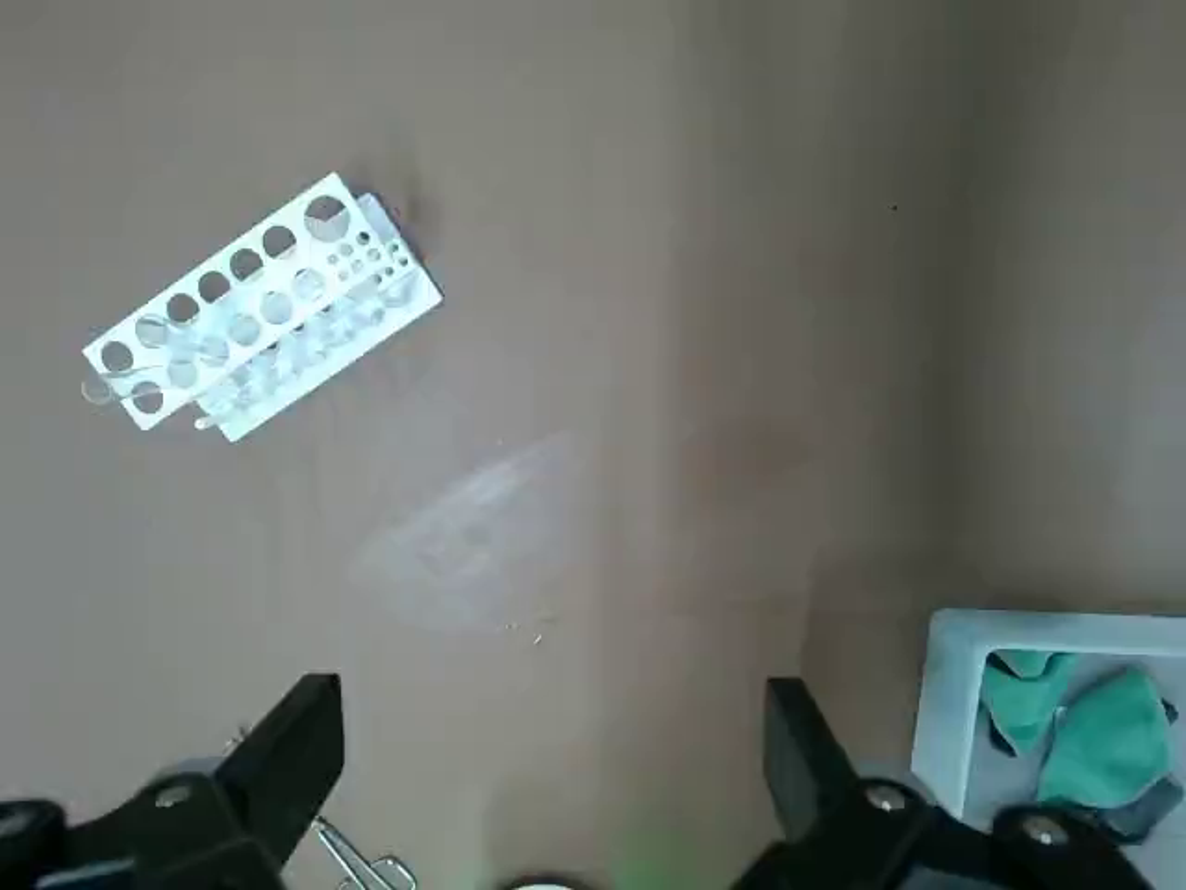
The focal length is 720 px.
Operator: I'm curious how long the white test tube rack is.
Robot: 241 millimeters.
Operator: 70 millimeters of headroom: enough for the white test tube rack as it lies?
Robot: No.
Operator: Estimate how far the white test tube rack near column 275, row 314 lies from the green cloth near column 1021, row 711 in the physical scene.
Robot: 692 millimeters.
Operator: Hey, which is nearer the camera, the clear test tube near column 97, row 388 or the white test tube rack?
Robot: The white test tube rack.
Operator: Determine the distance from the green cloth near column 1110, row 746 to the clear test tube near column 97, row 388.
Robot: 945 millimeters.
